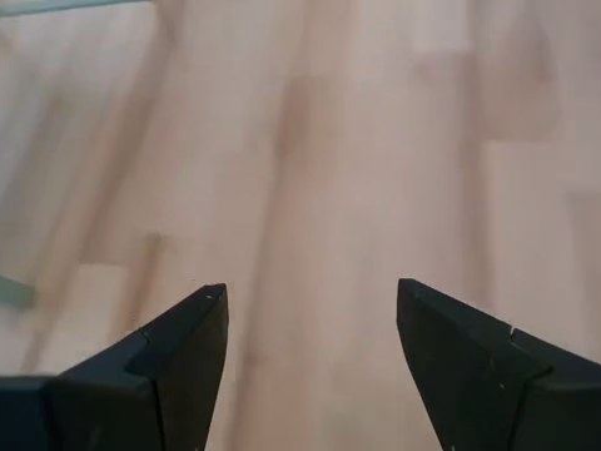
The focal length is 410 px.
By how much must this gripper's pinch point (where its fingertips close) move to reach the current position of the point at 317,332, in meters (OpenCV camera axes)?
(0.006, 0.042, 0.126)

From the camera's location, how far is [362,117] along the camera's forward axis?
29.4 cm

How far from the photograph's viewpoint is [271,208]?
0.274m

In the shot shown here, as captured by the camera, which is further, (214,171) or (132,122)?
(132,122)

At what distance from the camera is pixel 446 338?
8.3 centimetres

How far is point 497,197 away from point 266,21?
23.9 cm

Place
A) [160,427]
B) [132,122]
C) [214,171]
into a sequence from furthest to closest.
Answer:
[132,122]
[214,171]
[160,427]

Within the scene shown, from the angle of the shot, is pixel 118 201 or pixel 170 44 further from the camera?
pixel 170 44

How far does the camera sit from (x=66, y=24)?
1.304ft

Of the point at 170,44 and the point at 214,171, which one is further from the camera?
the point at 170,44

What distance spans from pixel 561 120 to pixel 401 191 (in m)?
0.112

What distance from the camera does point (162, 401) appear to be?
2.36 inches

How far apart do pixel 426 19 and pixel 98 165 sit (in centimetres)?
28.3

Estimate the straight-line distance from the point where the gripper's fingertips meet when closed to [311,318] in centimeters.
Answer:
13.5

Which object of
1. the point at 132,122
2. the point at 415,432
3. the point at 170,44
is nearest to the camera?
the point at 415,432

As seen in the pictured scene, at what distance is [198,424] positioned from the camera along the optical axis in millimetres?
79

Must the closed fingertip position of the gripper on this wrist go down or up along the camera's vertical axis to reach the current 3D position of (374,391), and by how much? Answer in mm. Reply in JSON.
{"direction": "down", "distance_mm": 69}

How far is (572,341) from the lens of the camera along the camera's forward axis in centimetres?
21.5

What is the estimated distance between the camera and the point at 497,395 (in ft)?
0.221

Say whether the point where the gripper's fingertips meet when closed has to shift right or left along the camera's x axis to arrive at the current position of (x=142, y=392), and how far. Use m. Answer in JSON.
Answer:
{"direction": "left", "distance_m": 0.025}

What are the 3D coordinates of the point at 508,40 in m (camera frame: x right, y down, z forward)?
(0.151, -0.134, 0.301)

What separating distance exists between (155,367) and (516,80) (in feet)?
1.009

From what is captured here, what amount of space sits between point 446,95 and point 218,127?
167mm

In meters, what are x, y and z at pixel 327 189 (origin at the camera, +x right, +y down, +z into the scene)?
(0.018, -0.024, 0.274)

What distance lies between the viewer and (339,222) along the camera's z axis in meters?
0.262

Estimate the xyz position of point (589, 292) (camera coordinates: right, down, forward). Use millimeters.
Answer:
(154, 36, 224)

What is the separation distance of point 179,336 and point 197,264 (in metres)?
0.200
